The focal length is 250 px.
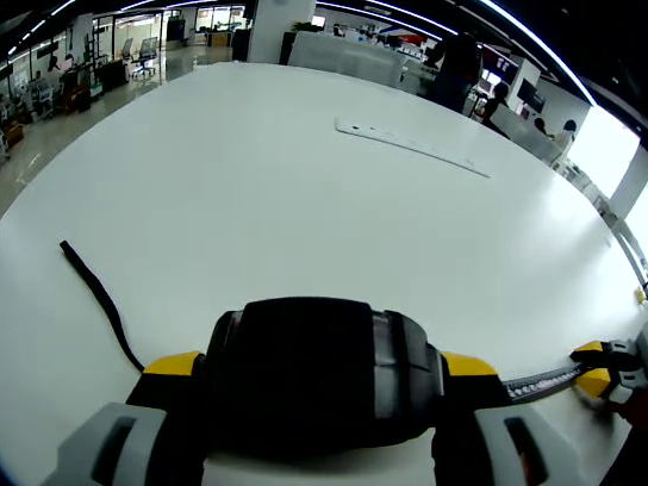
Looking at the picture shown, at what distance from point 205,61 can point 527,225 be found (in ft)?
17.73

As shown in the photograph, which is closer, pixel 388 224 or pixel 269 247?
pixel 269 247

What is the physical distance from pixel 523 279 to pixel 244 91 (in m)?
0.57

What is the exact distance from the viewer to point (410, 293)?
0.574 ft

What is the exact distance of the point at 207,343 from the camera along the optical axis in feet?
0.41

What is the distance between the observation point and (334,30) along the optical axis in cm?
377.8

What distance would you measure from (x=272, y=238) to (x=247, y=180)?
0.08m

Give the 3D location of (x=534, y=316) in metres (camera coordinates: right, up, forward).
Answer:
(0.212, -0.075, 0.180)

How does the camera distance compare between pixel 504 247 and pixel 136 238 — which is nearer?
pixel 136 238

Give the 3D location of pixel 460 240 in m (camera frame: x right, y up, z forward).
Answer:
(0.140, 0.003, 0.233)

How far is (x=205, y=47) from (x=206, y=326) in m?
5.57

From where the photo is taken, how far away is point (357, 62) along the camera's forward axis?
0.79 m

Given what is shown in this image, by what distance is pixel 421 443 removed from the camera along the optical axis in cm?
10.2

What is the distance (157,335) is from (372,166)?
27.8cm

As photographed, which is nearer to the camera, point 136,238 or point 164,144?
point 136,238

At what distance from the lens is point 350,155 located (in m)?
0.30

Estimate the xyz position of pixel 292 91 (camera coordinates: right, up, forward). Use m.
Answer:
(-0.071, 0.331, 0.475)

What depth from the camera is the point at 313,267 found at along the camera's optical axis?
17.5 cm

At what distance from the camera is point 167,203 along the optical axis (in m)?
0.19

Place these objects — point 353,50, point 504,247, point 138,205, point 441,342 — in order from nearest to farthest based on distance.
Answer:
point 441,342 → point 138,205 → point 504,247 → point 353,50

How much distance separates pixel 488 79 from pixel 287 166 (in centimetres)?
378.5

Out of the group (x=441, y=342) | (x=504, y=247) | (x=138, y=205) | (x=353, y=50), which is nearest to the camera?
(x=441, y=342)

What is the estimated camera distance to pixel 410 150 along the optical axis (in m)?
0.36
